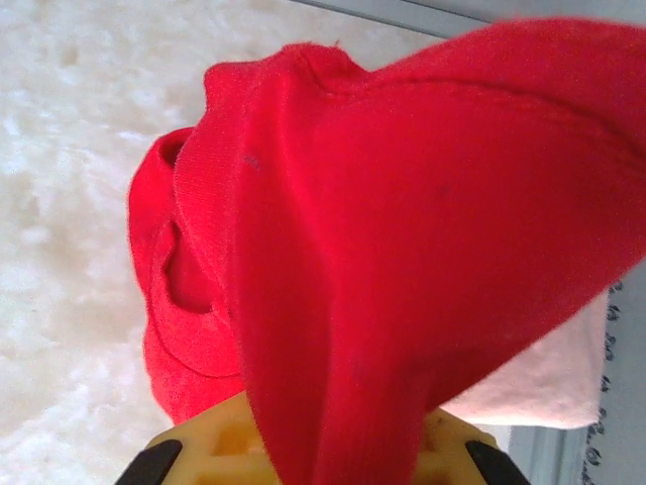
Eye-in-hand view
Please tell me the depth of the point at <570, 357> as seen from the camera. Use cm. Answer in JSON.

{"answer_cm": 25.3}

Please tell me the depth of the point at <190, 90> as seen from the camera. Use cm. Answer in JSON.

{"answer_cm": 28.8}

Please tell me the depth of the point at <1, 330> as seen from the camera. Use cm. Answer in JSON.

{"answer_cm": 26.4}

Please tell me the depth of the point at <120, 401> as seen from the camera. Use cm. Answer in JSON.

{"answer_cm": 26.6}

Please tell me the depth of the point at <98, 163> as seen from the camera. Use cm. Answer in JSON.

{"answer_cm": 27.8}

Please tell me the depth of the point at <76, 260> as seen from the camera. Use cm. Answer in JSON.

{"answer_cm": 27.1}

